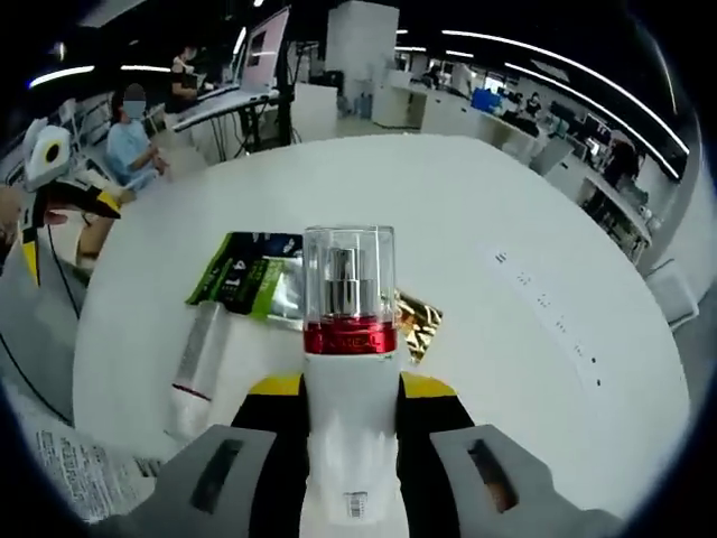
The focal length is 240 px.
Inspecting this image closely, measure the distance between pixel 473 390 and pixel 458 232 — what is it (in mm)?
215

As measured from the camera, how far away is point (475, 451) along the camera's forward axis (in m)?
0.049

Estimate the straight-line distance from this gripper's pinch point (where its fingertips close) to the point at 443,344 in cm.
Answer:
9.8

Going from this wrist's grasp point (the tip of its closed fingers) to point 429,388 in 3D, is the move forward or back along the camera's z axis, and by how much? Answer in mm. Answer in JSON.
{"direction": "back", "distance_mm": 42}

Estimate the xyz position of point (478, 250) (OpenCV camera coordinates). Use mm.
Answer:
(165, -28, 285)

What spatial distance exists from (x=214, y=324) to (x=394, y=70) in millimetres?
3889

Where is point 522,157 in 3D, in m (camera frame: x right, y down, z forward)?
(1.658, -1.126, 1.712)

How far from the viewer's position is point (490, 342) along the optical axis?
0.647 ft

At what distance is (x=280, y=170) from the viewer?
40.8cm

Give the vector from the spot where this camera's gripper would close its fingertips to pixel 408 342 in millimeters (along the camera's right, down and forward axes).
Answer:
(35, 5, 66)

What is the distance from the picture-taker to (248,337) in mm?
191

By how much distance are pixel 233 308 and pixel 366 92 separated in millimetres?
4181

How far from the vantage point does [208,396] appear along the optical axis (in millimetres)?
139

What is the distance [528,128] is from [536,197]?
6.170ft

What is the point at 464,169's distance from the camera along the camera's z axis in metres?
0.473

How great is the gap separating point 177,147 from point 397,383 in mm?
1928

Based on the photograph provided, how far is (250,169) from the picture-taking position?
0.415 m

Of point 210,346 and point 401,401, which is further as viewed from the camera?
point 210,346

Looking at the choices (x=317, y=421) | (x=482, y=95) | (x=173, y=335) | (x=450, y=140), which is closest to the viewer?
(x=317, y=421)

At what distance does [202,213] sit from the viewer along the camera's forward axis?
0.314 metres

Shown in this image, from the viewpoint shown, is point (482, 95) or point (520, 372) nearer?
point (520, 372)

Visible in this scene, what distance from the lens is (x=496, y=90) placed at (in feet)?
9.831

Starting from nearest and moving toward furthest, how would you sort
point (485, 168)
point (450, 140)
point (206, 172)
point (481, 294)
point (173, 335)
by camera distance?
point (173, 335)
point (481, 294)
point (206, 172)
point (485, 168)
point (450, 140)

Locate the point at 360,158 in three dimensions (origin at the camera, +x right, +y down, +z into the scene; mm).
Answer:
(11, -235, 457)

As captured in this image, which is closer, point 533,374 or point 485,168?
point 533,374

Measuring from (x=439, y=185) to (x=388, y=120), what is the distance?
345.2 cm

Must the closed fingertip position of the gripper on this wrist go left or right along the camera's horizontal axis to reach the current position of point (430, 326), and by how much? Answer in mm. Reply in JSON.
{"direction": "right", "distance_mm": 58}
